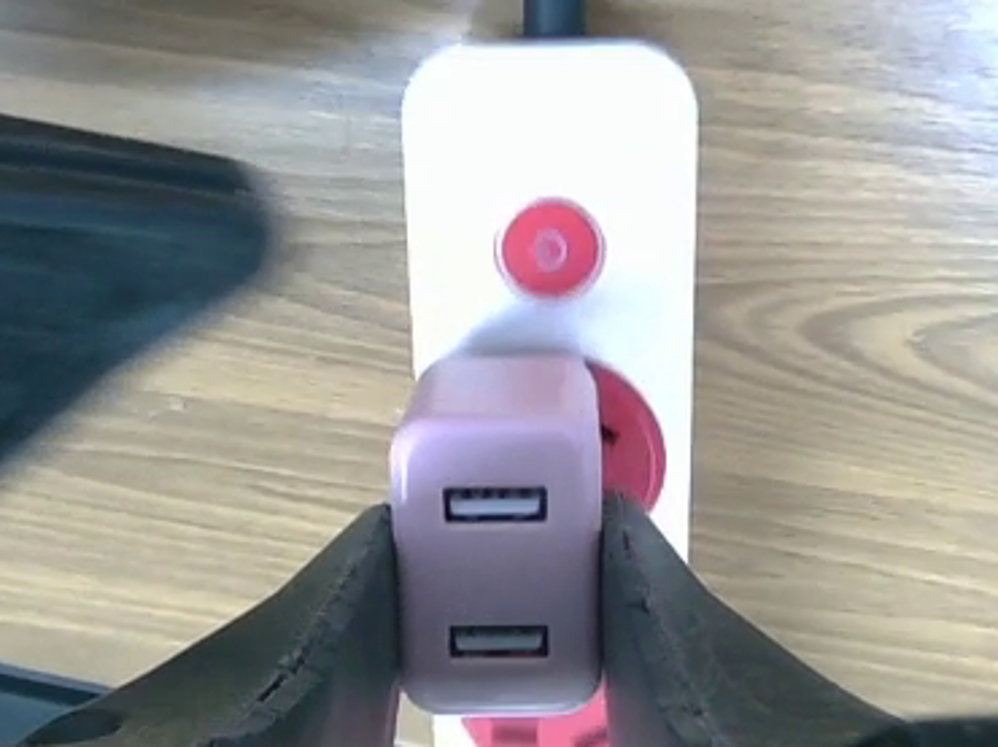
(1) so where's the beige socket relative to the camera? x, y, z please, in cm, axes x right, y down, z forward.
Solution: (0.1, -3.7, 15.8)
(2) Estimate where the dusty-pink plug is relative to the camera in 3D, returning x, y, z in cm with axes x right, y down, z forward.
Solution: (-0.5, 0.9, 12.8)
